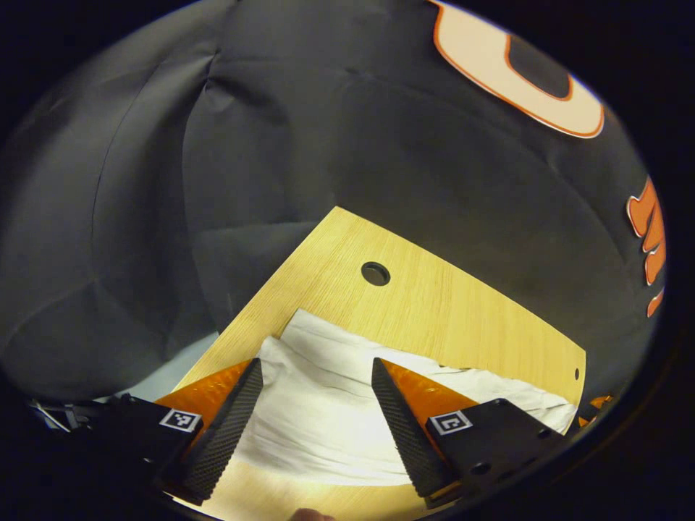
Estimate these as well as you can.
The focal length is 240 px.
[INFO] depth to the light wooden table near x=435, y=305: 43.5 cm.
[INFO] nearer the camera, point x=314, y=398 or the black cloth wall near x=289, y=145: Point x=314, y=398.
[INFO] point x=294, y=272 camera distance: 37.6 cm.
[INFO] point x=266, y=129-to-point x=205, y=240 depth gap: 11.7 cm.
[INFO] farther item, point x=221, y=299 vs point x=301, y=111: Point x=221, y=299.
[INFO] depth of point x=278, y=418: 20.2 cm.
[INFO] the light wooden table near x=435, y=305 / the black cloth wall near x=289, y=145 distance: 45.2 cm.
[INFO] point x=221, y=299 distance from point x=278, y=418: 49.7 cm.
